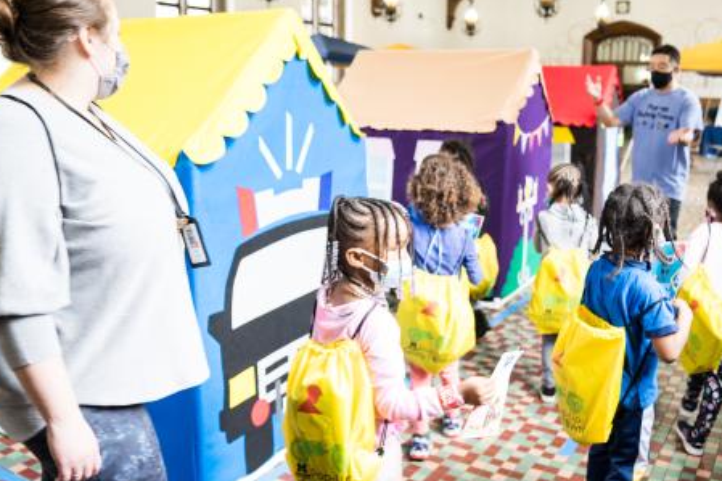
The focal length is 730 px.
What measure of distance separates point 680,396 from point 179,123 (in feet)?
8.26

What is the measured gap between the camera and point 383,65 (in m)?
4.92

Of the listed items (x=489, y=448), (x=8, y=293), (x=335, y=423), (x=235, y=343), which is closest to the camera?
(x=8, y=293)

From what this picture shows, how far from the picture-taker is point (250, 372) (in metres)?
2.42

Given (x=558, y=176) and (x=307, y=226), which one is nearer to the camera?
(x=307, y=226)

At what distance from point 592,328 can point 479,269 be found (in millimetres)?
921

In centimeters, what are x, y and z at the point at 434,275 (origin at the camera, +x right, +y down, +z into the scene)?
(26, 12, 252)

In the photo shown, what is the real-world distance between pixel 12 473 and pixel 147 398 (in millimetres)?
1709

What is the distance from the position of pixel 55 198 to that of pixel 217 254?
1114 mm

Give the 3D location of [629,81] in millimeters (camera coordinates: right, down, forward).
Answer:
(6223, -3687, 16659)

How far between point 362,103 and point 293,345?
96.1 inches

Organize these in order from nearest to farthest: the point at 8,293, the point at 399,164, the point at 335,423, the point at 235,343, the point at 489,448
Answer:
the point at 8,293
the point at 335,423
the point at 235,343
the point at 489,448
the point at 399,164

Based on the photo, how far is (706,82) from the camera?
1657cm

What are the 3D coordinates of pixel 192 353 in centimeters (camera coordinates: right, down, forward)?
(-31, 21, 136)

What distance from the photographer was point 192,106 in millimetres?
2240

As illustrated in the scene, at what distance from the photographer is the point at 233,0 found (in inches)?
477

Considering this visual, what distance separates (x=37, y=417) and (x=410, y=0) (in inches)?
668

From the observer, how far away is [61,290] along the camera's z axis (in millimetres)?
1135

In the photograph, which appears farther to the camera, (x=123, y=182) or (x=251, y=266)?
(x=251, y=266)

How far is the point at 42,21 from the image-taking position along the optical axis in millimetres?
1199

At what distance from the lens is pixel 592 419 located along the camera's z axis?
6.29ft

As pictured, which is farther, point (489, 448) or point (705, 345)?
point (489, 448)

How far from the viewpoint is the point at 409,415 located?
5.04ft
